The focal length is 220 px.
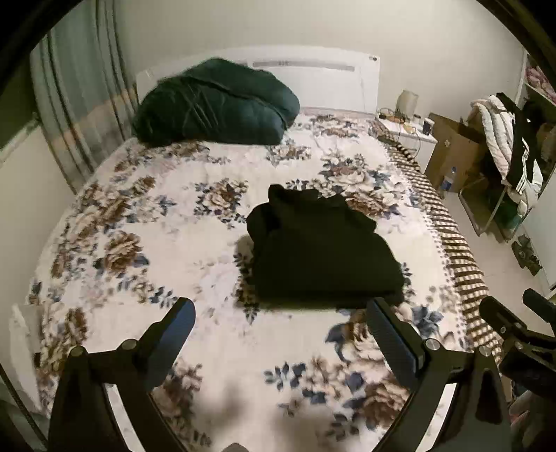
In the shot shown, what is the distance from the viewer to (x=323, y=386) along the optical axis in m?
0.31

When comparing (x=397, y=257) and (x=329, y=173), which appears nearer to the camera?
(x=397, y=257)

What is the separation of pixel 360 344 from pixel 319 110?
1376mm

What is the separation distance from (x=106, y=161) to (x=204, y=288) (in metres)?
1.06

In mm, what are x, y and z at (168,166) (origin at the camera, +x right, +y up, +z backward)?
(-456, 254, -794)

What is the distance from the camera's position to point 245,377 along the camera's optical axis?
32.9 cm

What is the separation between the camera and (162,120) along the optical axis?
0.87 m

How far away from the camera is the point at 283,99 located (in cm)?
98.2

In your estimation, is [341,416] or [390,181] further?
[390,181]

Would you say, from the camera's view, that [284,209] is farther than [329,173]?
No

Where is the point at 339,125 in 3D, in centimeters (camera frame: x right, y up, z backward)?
(34.8, 58.0, -110.3)

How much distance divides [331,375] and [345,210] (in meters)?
0.37

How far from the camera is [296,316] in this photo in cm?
41.1

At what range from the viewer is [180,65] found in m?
1.14

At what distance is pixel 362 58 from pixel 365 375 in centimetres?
171.5

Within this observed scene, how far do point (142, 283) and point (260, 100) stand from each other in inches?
36.26

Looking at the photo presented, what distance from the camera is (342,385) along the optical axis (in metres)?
0.31

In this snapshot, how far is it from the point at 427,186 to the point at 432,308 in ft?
1.81

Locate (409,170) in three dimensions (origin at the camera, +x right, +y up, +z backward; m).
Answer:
(0.575, 0.248, -0.798)

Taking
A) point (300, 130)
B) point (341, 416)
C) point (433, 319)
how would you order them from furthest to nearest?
point (300, 130), point (433, 319), point (341, 416)

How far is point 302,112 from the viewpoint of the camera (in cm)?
123.4

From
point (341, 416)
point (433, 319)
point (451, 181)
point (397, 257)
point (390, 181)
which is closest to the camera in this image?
point (341, 416)

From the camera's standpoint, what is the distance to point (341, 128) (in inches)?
41.75
